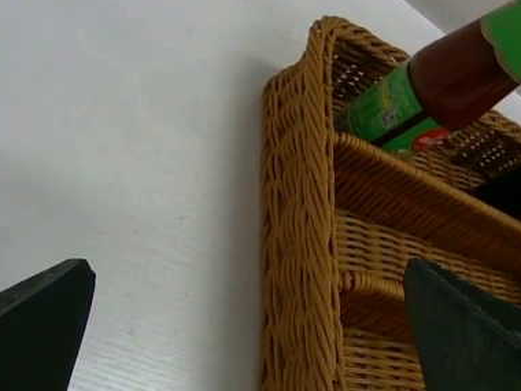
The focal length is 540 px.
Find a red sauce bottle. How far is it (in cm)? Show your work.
Location: (454, 80)
Endpoints: (468, 24), (510, 91)
Span in pixels = sqrt((510 - 468)^2 + (91 - 24)^2) = 79 px
Actual span ≈ 4.3 cm
Distance from the camera = focal length * actual span / span in pixels = 540 * 4.3 / 79 = 29.4 cm
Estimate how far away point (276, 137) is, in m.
0.34
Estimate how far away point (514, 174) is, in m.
0.41
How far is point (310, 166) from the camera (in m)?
0.28
